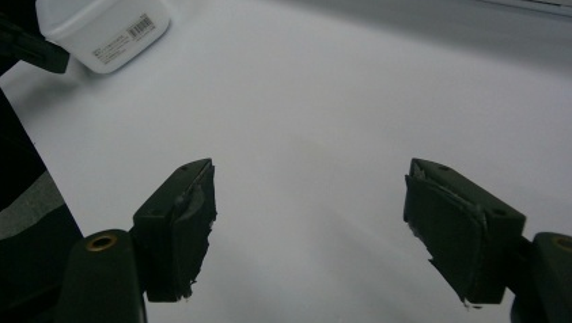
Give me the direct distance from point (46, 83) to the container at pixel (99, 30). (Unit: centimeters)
about 13.4cm

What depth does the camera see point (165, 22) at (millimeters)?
about 318mm

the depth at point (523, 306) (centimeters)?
about 6.4cm

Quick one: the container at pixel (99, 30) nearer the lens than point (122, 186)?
no

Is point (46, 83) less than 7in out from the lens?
no

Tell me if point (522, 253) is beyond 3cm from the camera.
yes

